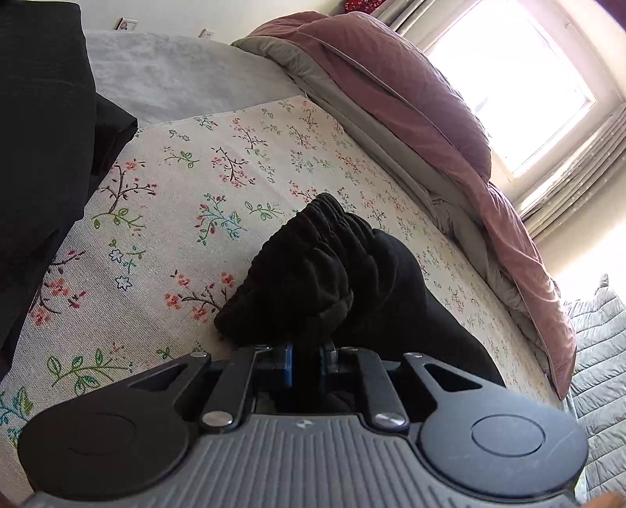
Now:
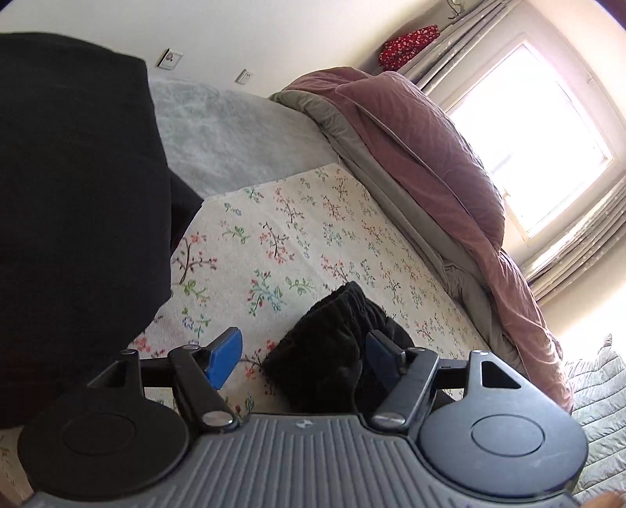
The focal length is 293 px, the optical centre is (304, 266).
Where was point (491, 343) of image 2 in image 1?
[489, 280]
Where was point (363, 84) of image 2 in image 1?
[327, 22]
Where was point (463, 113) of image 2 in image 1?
[438, 55]
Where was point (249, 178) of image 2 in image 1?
[201, 109]
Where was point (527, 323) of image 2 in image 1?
[524, 258]
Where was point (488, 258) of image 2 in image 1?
[477, 190]
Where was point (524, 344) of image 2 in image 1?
[523, 280]
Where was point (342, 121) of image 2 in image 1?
[307, 60]
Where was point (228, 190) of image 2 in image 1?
[175, 119]
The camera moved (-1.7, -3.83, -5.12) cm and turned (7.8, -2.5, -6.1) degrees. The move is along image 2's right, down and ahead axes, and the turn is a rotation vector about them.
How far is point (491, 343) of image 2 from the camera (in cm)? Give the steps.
Same point in image 1: (489, 280)
Lens distortion: too large to triangulate
Estimated depth ≈ 71.5 cm
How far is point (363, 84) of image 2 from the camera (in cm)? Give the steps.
Same point in image 1: (327, 22)
Lens distortion: too large to triangulate
Estimated depth ≈ 69.6 cm
